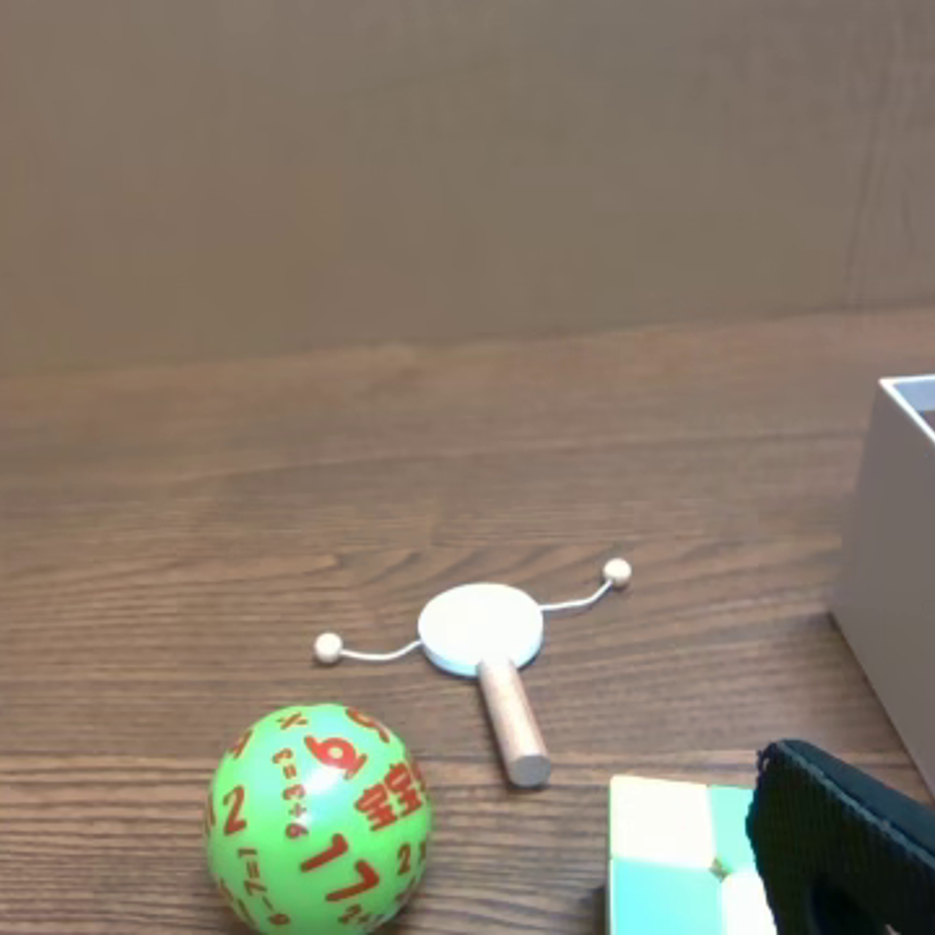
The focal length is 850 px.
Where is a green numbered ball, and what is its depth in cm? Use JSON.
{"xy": [318, 809], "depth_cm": 21.7}
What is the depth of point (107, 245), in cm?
59.5
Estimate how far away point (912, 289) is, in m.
0.556
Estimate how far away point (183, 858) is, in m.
0.279
